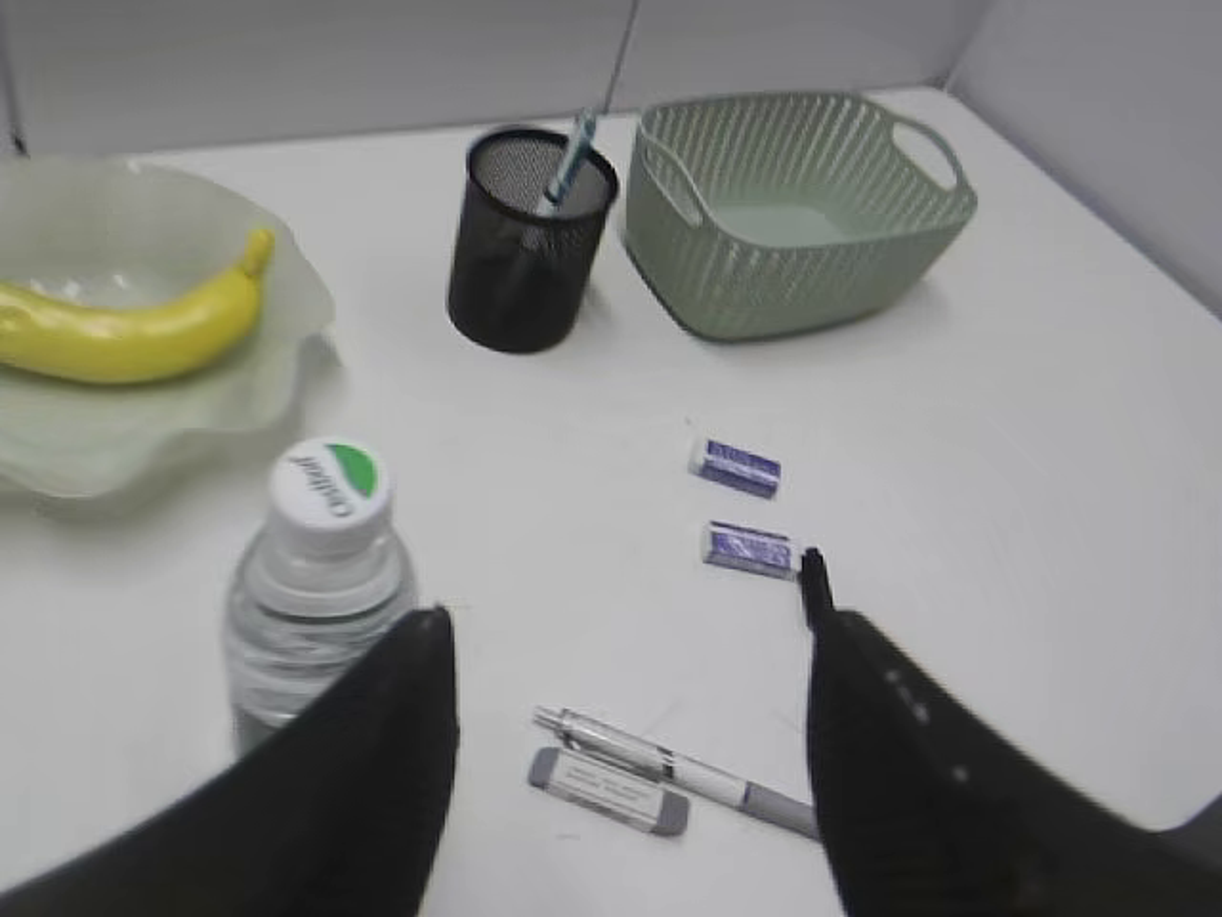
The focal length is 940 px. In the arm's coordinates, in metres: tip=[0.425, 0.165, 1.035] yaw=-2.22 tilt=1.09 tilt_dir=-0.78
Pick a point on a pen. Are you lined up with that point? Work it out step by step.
Pen: at (583, 734)
Going straight down, the gripper lands: below the image
Gap right in the image: about 0.054 m
Gap up in the image: about 0.105 m
Image right, in the arm's axes = (cos(yaw), sin(yaw)) = (cos(-2.22), sin(-2.22)) = (-0.605, -0.797)
Image up, in the arm's axes = (-sin(yaw), cos(yaw)) = (0.797, -0.605)
Move = gap right * image right + gap up * image up = 0.054 * (-0.605, -0.797) + 0.105 * (0.797, -0.605) = (0.051, -0.107) m
Target = tip + move = (0.425, 0.165) + (0.051, -0.107) = (0.476, 0.058) m
Length of the move = sqrt(0.051^2 + (-0.107)^2) = 0.119 m
Lined up (within 0.02 m)? 0.119 >= 0.02, so no
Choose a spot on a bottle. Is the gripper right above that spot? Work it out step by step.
Bottle: at (325, 581)
Going straight down, the gripper lands: below the image
Gap right in the image: about -0.051 m
Gap up in the image: about 0.082 m
Image right, in the arm's axes = (cos(yaw), sin(yaw)) = (cos(-2.22), sin(-2.22)) = (-0.605, -0.797)
Image up, in the arm's axes = (-sin(yaw), cos(yaw)) = (0.797, -0.605)
Move = gap right * image right + gap up * image up = -0.051 * (-0.605, -0.797) + 0.082 * (0.797, -0.605) = (0.096, -0.009) m
Target = tip + move = (0.425, 0.165) + (0.096, -0.009) = (0.521, 0.156) m
Length of the move = sqrt(0.096^2 + (-0.009)^2) = 0.096 m
Lined up (within 0.02 m)? 0.096 >= 0.02, so no
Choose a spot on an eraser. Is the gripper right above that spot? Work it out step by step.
Eraser: at (732, 467)
Going straight down, the gripper lands: below the image
Gap right in the image: about 0.129 m
Gap up in the image: about 0.256 m
Image right, in the arm's axes = (cos(yaw), sin(yaw)) = (cos(-2.22), sin(-2.22)) = (-0.605, -0.797)
Image up, in the arm's axes = (-sin(yaw), cos(yaw)) = (0.797, -0.605)
Move = gap right * image right + gap up * image up = 0.129 * (-0.605, -0.797) + 0.256 * (0.797, -0.605) = (0.126, -0.258) m
Target = tip + move = (0.425, 0.165) + (0.126, -0.258) = (0.551, -0.093) m
Length of the move = sqrt(0.126^2 + (-0.258)^2) = 0.287 m
Lined up (within 0.02 m)? 0.287 >= 0.02, so no
